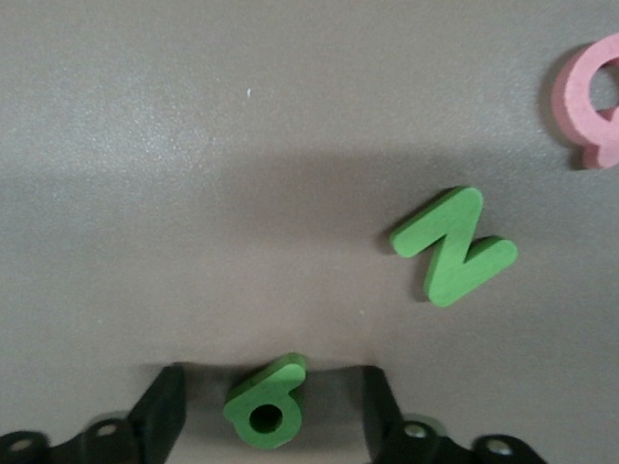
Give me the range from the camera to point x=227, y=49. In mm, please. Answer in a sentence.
The distance from the camera to point x=227, y=49 is 134 mm.
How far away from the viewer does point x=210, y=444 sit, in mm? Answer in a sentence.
The depth of point x=210, y=444 is 156 mm.
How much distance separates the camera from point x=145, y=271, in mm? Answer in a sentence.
From the lens, point x=145, y=271 is about 146 mm away.
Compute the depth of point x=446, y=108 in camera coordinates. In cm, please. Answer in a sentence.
The depth of point x=446, y=108 is 13.7 cm.
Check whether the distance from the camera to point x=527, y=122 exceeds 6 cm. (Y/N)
Y
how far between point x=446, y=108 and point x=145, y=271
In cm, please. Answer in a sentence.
The distance separating point x=446, y=108 and point x=145, y=271 is roughly 11.4 cm.
